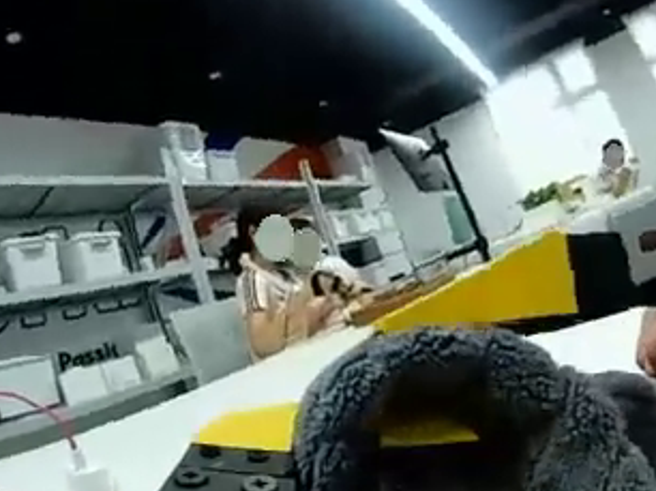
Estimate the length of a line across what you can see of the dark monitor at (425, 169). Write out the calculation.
Actual size ≈ 35.0 cm
Edge pixels: (400, 133), (440, 191)
Size in the image = sqrt((440 - 400)^2 + (191 - 133)^2) = 70 px
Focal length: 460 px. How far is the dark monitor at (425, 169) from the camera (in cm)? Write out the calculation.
Distance = focal length * actual size / size in the image = 460 * 35.0 / 70 = 230.0 cm
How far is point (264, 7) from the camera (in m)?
2.86
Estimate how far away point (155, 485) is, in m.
0.40
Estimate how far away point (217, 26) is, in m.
2.88
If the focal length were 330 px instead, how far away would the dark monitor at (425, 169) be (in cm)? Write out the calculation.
Distance = focal length * actual size / size in the image = 330 * 35.0 / 70 = 165.0 cm
